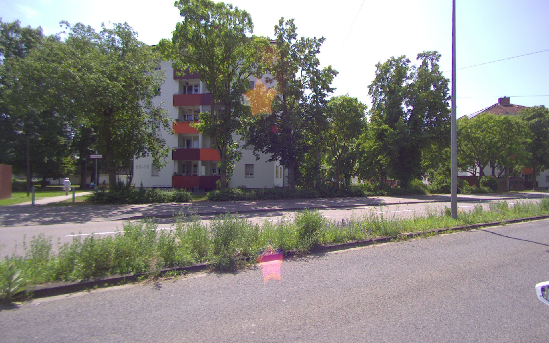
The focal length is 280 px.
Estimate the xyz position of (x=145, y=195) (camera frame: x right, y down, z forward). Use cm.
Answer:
(-752, 120, 1611)

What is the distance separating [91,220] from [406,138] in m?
24.4

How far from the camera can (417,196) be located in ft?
75.6

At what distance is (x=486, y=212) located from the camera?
10.0 metres

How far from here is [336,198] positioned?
1965 centimetres

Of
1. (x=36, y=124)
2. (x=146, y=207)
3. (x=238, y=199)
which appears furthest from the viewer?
(x=36, y=124)

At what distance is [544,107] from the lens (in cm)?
4213

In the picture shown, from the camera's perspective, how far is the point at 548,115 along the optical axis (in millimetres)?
40503

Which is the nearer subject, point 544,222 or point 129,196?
point 544,222

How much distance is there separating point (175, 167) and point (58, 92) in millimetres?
16070

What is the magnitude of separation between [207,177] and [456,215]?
74.5 feet

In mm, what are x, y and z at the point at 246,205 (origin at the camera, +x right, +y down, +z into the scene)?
(-1625, 1618, 14969)

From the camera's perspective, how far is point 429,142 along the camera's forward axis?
28327 mm

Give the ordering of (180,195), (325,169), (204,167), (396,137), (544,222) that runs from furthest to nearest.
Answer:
(325,169), (204,167), (396,137), (180,195), (544,222)

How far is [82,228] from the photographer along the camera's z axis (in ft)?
27.5

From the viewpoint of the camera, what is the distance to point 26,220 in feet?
32.6

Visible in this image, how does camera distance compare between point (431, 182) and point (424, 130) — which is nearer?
point (424, 130)

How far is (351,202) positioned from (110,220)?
12.9 m

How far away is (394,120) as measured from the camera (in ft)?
94.3

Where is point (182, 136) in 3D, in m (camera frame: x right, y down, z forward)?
(-10.00, -3.82, 29.83)

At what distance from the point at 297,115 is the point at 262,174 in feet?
24.5

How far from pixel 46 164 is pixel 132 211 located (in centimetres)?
4093

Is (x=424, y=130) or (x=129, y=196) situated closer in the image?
(x=129, y=196)
